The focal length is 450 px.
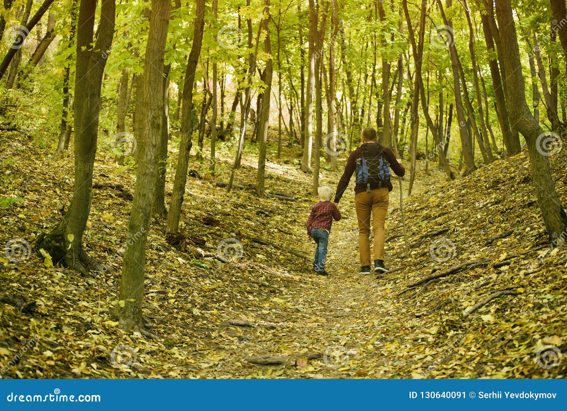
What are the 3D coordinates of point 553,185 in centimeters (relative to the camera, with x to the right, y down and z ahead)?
(313, -24, 521)

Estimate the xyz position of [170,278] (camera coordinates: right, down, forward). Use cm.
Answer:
(-162, 104, 644)

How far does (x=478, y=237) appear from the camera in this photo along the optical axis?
729 cm

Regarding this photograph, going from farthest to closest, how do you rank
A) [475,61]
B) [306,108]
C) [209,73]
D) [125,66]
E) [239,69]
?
[209,73]
[306,108]
[475,61]
[239,69]
[125,66]

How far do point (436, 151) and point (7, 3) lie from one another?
2961 cm

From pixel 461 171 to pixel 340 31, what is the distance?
11073 mm

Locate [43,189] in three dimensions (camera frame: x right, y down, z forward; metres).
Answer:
(-4.38, -0.29, 8.19)

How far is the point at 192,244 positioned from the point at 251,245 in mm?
1755

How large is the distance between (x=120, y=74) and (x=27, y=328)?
426cm

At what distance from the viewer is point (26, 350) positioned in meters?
3.44

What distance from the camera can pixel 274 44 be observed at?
23781 mm

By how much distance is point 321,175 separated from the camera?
21.3 metres

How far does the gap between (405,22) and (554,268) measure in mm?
23692

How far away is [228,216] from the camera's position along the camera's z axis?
11.5 metres

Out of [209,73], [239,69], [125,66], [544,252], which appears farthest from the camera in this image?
[209,73]

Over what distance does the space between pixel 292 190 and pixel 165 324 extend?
13.1 meters

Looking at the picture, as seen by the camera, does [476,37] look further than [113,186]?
Yes

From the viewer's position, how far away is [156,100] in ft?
15.0

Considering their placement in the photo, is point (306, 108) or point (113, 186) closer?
point (113, 186)

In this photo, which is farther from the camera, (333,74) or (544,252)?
(333,74)

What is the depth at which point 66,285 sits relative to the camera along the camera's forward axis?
4.99 m

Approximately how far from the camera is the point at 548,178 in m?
5.23

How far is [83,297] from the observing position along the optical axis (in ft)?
16.1
